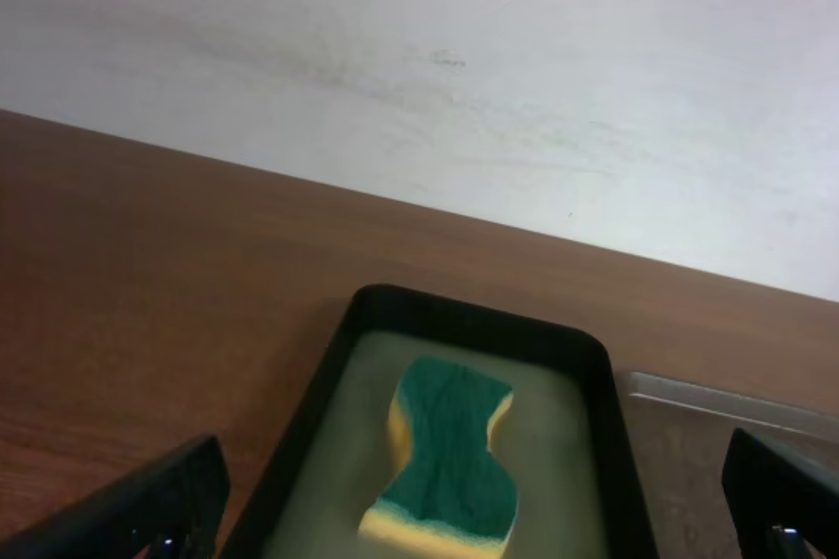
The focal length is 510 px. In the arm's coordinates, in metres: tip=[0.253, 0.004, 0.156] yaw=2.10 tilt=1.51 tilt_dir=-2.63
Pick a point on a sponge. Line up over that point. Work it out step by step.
Sponge: pixel (449, 452)
Spot straight below the gripper: below the image
Error right in the image ≈ 0.018 m
Error up in the image ≈ 0.122 m
Image right, in the arm's axes = (cos(yaw), sin(yaw)) = (cos(2.10), sin(2.10)) = (-0.505, 0.863)
Image up, in the arm's axes = (-sin(yaw), cos(yaw)) = (-0.863, -0.505)
Move = error right * image right + error up * image up = 0.018 * (-0.505, 0.863) + 0.122 * (-0.863, -0.505) = (-0.114, -0.046) m
New position = tip + move = (0.253, 0.004) + (-0.114, -0.046) = (0.139, -0.042) m
Distance to move = sqrt((-0.114)^2 + (-0.046)^2) = 0.123 m
Already lined up (within 0.02 m)? 0.123 >= 0.02, so no
